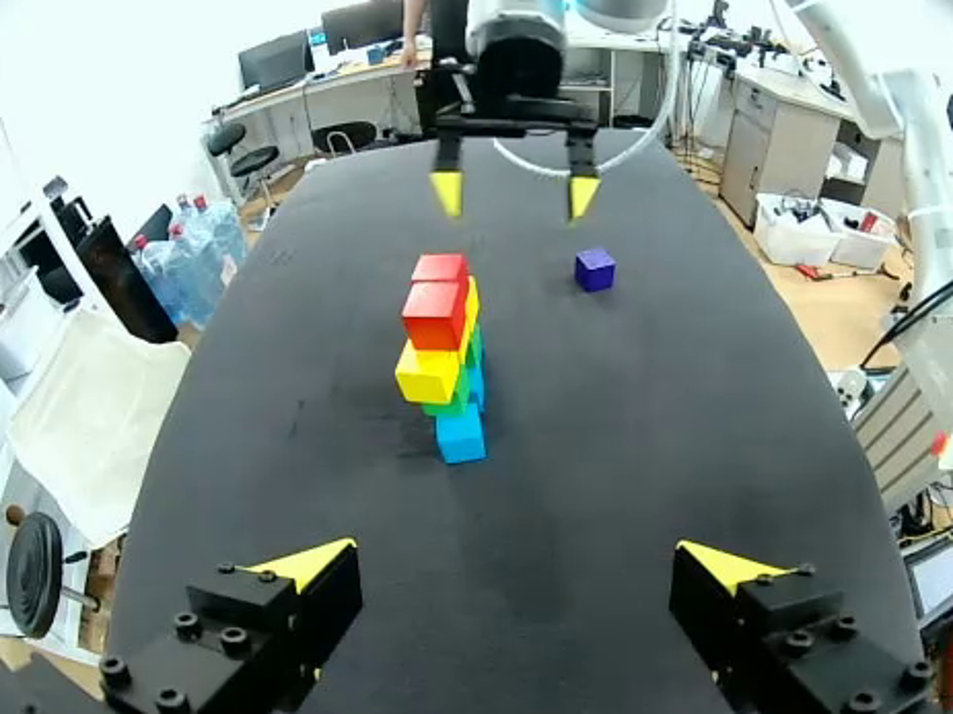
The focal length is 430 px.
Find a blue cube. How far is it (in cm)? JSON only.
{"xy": [460, 433], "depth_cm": 29.6}
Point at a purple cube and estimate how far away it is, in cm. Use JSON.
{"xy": [597, 266], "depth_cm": 40.1}
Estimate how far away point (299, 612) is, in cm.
6.8
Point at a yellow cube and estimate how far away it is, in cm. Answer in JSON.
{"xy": [427, 371], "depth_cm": 25.6}
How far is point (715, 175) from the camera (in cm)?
216.1
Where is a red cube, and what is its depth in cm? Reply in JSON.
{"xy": [437, 303], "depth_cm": 24.9}
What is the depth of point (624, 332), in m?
0.389
